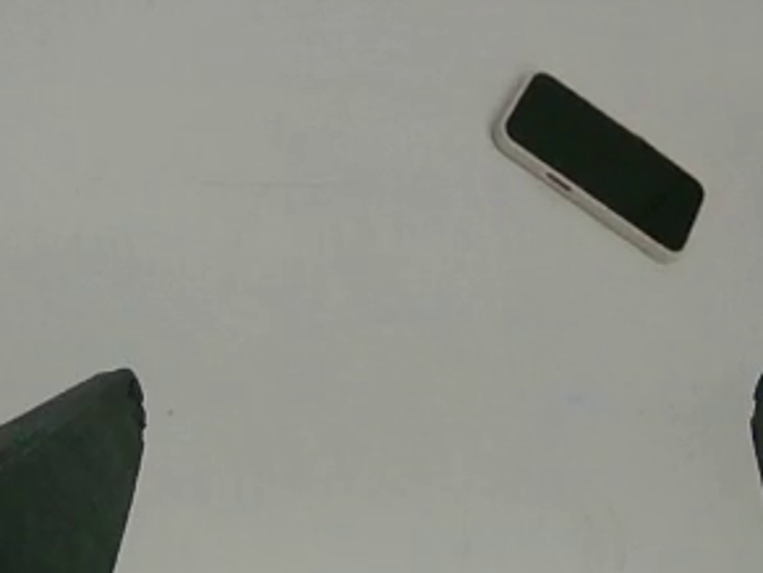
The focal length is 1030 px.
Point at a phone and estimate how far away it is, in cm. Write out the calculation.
Position in the image: (552, 132)
Opposite edges: (511, 104), (691, 228)
Size in pixels = sqrt((691 - 511)**2 + (228 - 104)**2) = 219 px
True size ~ 14.8 cm
Distance = focal length * true size / size in pixels = 1030 * 14.8 / 219 = 69.6 cm
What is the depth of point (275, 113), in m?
0.61
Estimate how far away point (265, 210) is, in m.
0.58
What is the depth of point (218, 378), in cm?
53.0
